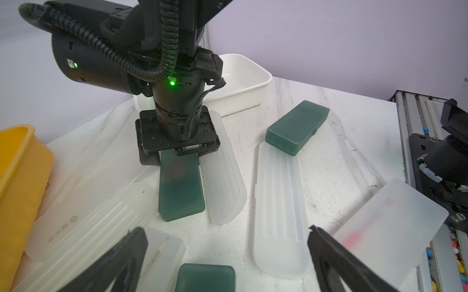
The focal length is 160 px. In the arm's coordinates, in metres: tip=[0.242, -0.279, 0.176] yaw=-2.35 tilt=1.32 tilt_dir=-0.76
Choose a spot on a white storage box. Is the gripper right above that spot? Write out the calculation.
White storage box: at (242, 93)
Where the gripper would land: below the picture
Error right in the picture ≈ 0.025 m
Error up in the picture ≈ 0.348 m
Picture right, in the arm's axes = (cos(yaw), sin(yaw)) = (cos(-2.35), sin(-2.35)) = (-0.703, -0.711)
Picture up, in the arm's axes = (-sin(yaw), cos(yaw)) = (0.711, -0.703)
Move = error right × picture right + error up × picture up = 0.025 × (-0.703, -0.711) + 0.348 × (0.711, -0.703) = (0.230, -0.262) m
New position = tip + move = (0.242, -0.279) + (0.230, -0.262) = (0.472, -0.541) m
Length of the move = √(0.230² + (-0.262)²) = 0.349 m
Lined up (within 0.02 m)? 0.349 ≥ 0.02, so no
